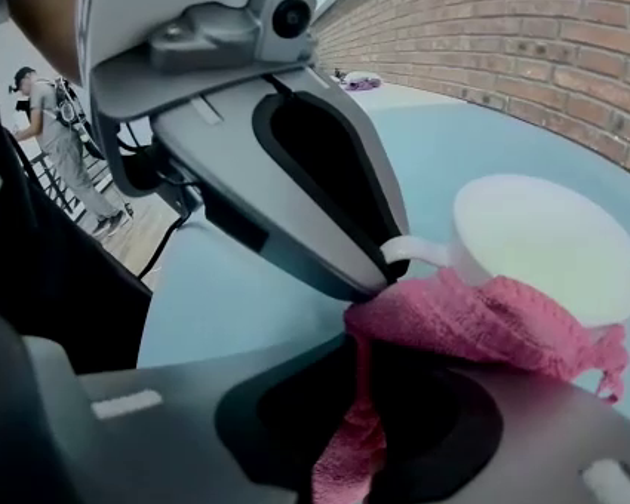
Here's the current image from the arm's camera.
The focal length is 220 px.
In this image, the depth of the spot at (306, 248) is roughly 71 millimeters.
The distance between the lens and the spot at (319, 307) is 157 millimeters.
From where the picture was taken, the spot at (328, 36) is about 1838 millimeters away.
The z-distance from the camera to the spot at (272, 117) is 79 millimeters.
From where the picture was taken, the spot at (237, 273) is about 197 millimeters away.
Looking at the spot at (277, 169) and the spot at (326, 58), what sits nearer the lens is the spot at (277, 169).
